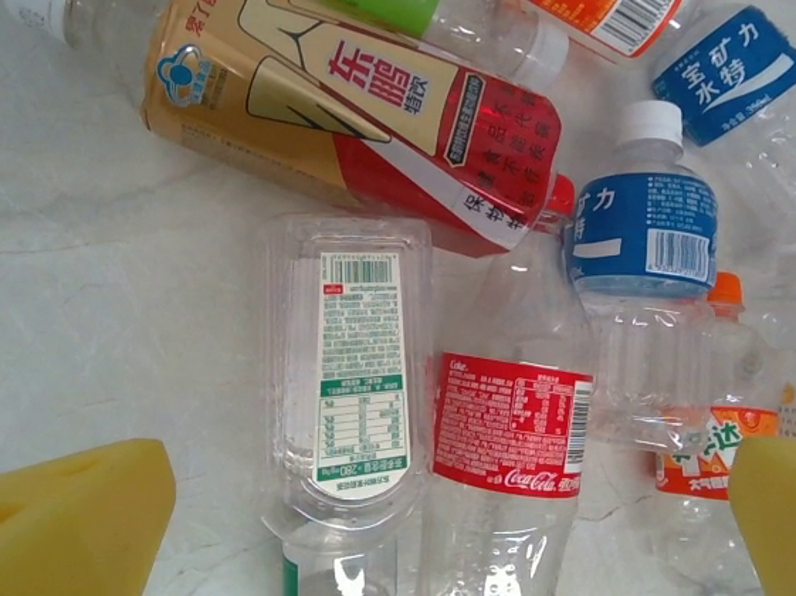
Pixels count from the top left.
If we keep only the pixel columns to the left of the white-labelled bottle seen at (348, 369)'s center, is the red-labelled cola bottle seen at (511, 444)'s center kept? no
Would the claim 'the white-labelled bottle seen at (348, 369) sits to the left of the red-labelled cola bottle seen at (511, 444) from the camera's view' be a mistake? no
